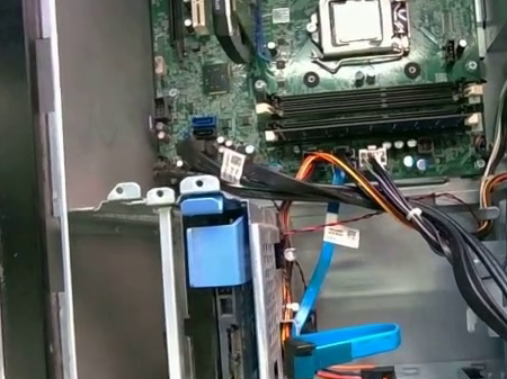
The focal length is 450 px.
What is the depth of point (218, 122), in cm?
33.5
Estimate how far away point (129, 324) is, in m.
0.279
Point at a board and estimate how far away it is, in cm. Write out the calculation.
Position in the image: (198, 82)
Endpoints: (156, 73), (477, 56)
Span in the image = √((477 - 156)² + (73 - 56)²) = 321 px
True span ≈ 24.0 cm
Depth = focal length · true span / span in the image = 450 · 24.0 / 321 = 33.6 cm
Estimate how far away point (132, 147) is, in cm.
30.0
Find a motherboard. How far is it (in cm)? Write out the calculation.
Position in the image: (285, 60)
Endpoints: (154, 71), (482, 71)
Span in the image = 482 - 154 = 328 px
True span ≈ 24.3 cm
Depth = focal length · true span / span in the image = 450 · 24.3 / 328 = 33.3 cm
